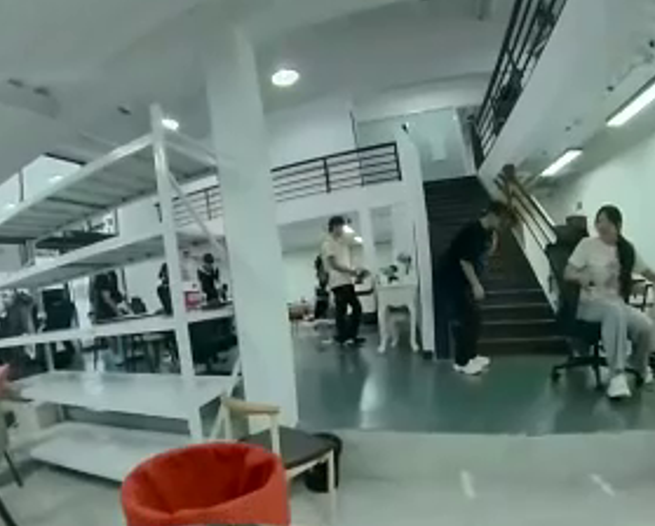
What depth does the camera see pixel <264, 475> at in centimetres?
35
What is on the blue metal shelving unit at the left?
The metal shelving unit at the left is white or pale grey, not blue, and its lower shelves look mostly empty.
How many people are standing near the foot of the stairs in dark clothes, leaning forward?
Just one
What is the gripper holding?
No gripper can be clearly made out in the photo, so nothing can be seen being held.
